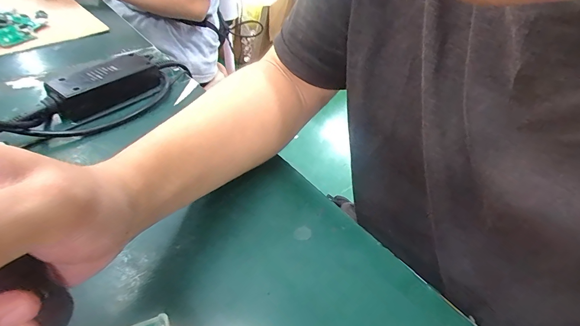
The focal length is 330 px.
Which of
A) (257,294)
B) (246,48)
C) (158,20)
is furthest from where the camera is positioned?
(246,48)

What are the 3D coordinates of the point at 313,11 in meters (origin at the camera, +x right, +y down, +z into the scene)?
(0.021, -0.135, 0.292)

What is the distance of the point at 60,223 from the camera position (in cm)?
11.8

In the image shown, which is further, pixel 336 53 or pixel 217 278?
pixel 336 53

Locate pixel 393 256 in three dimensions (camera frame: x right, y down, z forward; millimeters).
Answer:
(78, 71, 249)

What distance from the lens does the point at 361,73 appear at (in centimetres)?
27.9

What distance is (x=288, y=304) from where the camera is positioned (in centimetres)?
22.1

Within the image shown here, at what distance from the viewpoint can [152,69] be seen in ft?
1.367

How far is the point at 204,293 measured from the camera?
224 mm

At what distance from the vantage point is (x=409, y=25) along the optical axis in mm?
247

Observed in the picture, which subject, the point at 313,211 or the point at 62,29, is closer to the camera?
the point at 313,211

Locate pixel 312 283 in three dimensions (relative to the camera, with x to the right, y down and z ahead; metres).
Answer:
(0.016, 0.085, 0.231)

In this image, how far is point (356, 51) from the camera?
27.5 centimetres

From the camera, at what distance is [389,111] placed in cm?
28.0

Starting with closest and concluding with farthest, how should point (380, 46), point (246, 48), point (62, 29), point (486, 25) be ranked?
point (486, 25) → point (380, 46) → point (62, 29) → point (246, 48)

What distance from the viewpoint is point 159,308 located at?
0.698 ft

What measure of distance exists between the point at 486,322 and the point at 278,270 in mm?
154

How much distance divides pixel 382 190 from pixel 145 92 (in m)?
0.309

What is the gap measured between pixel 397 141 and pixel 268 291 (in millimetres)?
165

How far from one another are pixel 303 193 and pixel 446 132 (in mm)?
126

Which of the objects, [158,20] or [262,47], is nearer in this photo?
[158,20]

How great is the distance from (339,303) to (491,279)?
10.7 centimetres

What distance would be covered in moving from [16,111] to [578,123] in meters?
0.521
